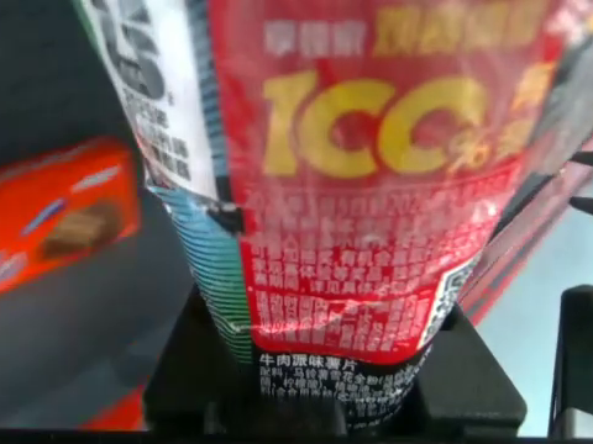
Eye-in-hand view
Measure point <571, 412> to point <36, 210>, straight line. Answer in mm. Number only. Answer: 496
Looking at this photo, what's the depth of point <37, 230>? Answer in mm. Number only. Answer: 306
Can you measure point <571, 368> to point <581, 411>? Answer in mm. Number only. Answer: 40
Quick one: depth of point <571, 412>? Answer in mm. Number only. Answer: 380
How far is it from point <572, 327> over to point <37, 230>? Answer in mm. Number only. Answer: 518
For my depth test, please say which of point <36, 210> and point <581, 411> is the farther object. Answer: point <581, 411>
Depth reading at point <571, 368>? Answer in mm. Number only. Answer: 406
